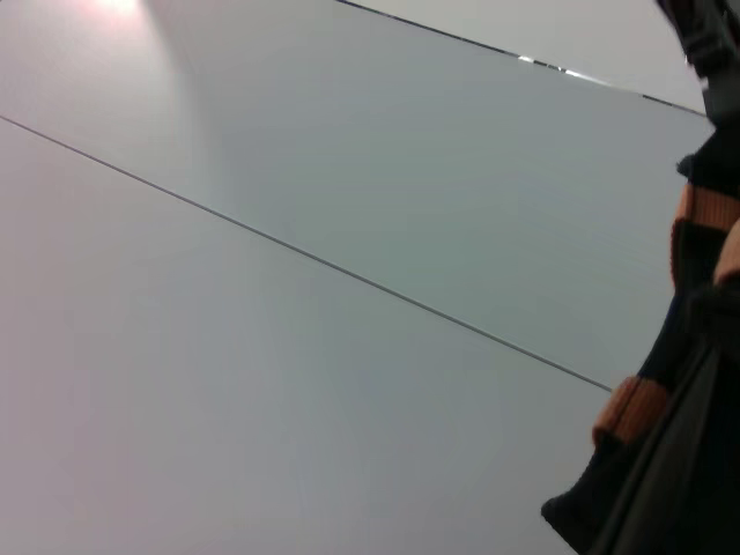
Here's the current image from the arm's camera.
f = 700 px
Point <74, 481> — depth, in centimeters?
55.8

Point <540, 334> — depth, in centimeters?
63.5

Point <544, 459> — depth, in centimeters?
56.5

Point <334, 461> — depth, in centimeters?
56.5

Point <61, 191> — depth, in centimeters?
74.6

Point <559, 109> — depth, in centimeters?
81.5

